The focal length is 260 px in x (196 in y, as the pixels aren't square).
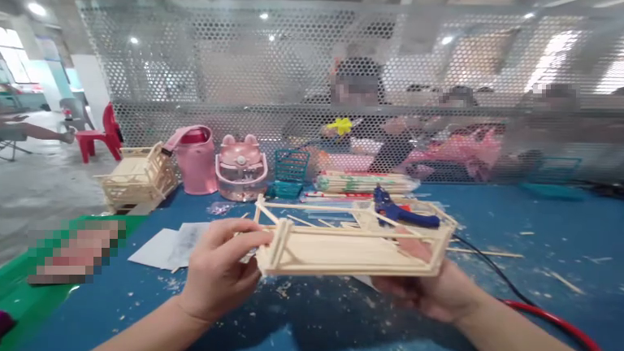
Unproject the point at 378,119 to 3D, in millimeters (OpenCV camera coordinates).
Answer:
(242, -275, 1016)

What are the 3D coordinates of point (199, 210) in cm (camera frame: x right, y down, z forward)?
(-24.0, 10.1, 52.2)

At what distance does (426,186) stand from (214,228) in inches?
25.36

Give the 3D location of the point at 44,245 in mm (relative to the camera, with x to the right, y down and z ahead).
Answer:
(-393, 137, 330)

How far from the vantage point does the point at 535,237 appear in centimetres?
51.4

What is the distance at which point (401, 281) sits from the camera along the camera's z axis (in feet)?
0.91

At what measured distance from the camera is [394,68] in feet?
13.48

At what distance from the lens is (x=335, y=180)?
630mm

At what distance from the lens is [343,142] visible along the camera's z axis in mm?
1014

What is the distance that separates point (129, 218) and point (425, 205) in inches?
23.77

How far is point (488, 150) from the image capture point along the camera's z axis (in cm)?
78.5

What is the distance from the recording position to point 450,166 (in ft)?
2.46

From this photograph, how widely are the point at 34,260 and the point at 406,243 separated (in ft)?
1.64

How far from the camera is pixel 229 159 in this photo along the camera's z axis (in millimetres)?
535

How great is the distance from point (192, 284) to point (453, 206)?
59.0cm

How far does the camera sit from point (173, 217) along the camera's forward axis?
49.2 centimetres
